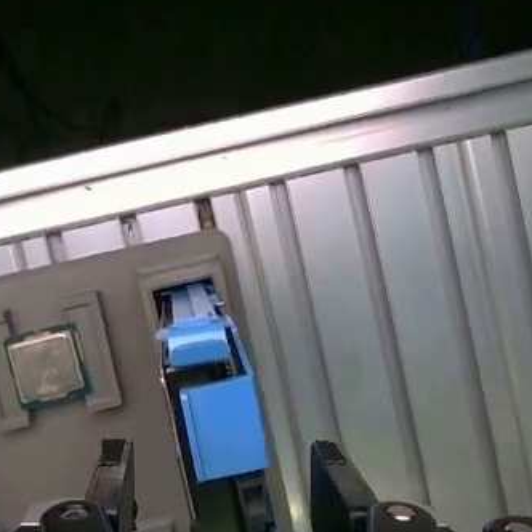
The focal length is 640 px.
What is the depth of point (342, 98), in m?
0.329
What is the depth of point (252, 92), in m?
1.155
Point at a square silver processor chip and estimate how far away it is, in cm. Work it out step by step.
Position in the image: (44, 356)
Edges: (38, 332), (53, 399)
Size in pixels = √((53 − 38)² + (399 − 332)²) = 69 px
Real size ≈ 3.4 cm
Distance from the camera = focal length × real size ÷ size in pixels = 640 × 3.4 ÷ 69 = 31.5 cm
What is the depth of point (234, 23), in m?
1.151
